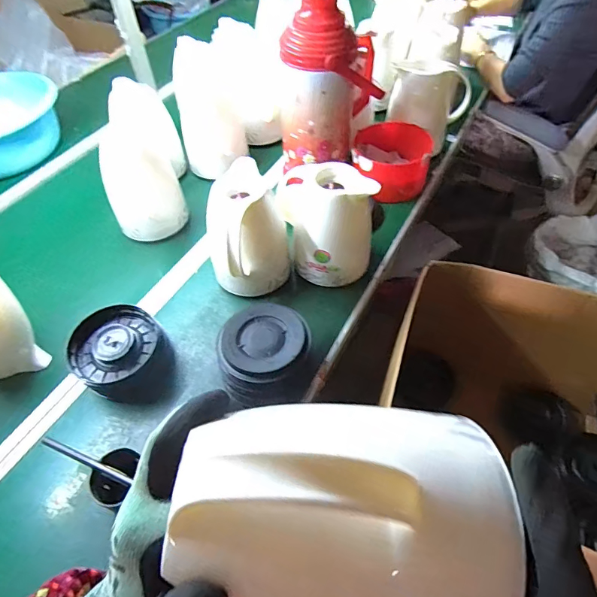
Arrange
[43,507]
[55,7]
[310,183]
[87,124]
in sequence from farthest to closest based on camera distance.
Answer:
[55,7] → [87,124] → [310,183] → [43,507]

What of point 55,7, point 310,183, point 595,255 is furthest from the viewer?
point 55,7

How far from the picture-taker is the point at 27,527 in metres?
0.536

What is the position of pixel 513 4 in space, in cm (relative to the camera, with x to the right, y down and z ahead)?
(74.4, -101.4, 145.3)

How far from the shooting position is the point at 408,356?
2.867ft

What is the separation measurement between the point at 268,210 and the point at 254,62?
65.2 centimetres

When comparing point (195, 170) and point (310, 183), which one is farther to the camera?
point (195, 170)

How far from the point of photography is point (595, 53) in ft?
3.778

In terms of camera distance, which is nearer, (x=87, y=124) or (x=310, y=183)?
(x=310, y=183)

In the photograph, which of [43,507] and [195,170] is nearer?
[43,507]

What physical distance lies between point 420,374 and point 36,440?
2.256 feet

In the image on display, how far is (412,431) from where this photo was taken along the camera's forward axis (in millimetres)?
265

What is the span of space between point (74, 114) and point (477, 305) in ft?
3.365

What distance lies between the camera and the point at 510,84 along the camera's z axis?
116.5 centimetres

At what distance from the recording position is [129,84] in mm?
843

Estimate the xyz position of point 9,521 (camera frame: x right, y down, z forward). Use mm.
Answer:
(-365, 281, 531)

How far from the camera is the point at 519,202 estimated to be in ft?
5.478

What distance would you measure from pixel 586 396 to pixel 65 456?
1031 mm

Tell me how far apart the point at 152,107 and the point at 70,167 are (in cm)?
22.0

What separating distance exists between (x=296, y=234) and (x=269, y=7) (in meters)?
0.835

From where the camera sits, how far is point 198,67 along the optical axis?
101.2 centimetres

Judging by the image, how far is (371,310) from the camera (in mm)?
1112

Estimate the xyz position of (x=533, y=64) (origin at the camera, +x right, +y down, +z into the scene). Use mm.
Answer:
(641, -639, 1148)
